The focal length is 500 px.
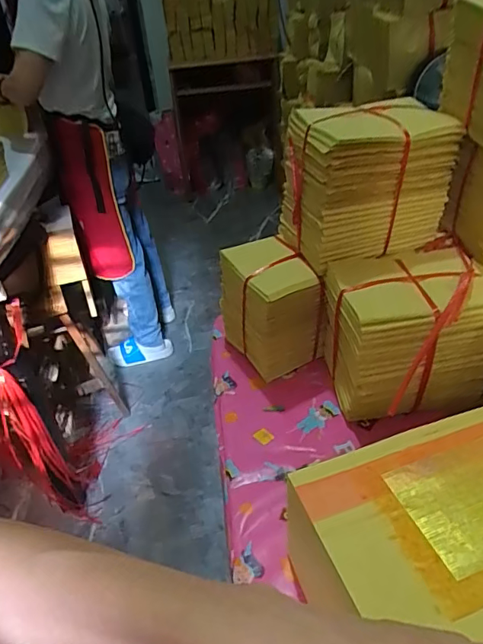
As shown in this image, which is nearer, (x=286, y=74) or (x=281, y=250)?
(x=281, y=250)

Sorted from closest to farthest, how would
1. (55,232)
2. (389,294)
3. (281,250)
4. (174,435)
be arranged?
1. (389,294)
2. (281,250)
3. (55,232)
4. (174,435)

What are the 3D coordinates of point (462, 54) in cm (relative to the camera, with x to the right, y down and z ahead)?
(23.9, -28.9, 53.4)

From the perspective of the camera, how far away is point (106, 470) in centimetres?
147.3

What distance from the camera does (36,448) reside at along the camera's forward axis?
114.2 centimetres

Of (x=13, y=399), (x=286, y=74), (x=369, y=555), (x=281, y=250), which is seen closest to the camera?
(x=369, y=555)

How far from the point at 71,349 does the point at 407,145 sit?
1.494 metres

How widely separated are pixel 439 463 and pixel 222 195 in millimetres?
2472

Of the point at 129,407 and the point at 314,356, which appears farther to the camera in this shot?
the point at 129,407

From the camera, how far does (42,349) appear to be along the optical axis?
5.855 feet

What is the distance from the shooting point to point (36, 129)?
1500 millimetres

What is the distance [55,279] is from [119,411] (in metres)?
0.501

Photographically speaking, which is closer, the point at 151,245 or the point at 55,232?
the point at 55,232

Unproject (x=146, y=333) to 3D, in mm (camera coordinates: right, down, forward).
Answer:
(-336, 42, 1756)

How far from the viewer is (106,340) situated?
6.603 ft

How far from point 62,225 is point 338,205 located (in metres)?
1.133

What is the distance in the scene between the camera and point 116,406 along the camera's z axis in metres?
1.652

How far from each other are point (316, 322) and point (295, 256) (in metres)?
0.087

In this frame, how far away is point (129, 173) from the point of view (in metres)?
1.521

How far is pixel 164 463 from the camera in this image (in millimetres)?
1514

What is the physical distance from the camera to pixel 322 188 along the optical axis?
51.8 cm

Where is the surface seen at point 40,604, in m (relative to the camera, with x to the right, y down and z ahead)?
(-0.110, 0.156, 0.272)

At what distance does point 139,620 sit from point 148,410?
1.451m
